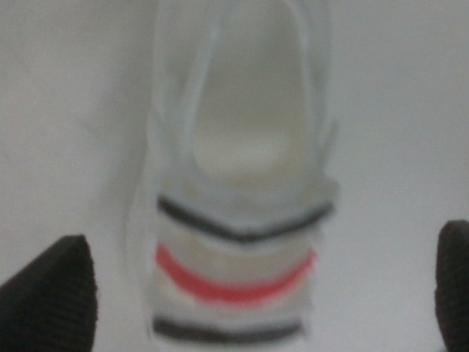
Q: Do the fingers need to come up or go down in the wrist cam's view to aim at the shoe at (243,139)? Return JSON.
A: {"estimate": "up"}
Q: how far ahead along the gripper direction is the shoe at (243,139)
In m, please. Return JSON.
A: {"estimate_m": 0.034}
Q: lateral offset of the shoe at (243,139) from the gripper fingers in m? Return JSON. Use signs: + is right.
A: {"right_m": -0.007}
